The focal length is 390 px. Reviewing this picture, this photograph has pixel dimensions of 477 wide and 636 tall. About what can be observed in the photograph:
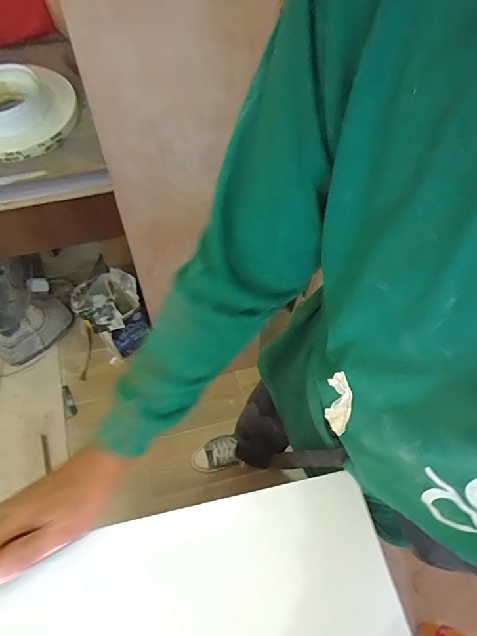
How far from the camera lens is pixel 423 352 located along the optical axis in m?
0.267

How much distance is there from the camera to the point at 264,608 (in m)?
0.355

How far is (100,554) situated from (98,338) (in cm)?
120.7

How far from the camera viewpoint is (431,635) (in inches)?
30.66

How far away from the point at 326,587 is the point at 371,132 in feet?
1.310

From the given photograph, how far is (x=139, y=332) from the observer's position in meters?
1.437

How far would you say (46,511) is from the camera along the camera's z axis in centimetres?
34.6

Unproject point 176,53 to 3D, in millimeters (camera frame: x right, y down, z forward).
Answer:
(-110, -453, 764)

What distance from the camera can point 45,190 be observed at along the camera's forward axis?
2.872 ft

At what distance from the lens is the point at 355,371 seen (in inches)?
12.97

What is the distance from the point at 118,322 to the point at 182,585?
1046 mm

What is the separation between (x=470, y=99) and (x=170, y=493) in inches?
51.04

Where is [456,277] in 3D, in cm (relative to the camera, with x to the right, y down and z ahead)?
(11.8, -1.9, 22.0)

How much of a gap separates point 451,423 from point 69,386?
1.425 meters

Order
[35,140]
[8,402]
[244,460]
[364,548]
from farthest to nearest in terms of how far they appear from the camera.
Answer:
[8,402] > [244,460] > [35,140] > [364,548]

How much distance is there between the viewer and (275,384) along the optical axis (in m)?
0.593

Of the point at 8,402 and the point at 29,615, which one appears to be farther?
the point at 8,402

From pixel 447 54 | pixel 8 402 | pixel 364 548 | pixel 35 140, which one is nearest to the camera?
pixel 447 54

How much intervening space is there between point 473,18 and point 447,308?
5.10 inches

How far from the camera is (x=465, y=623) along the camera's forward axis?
2.588 ft

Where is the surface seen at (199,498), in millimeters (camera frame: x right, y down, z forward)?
(-132, 620, 1244)

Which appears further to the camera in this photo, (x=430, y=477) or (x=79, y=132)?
(x=79, y=132)

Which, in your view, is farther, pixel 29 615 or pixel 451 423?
pixel 29 615
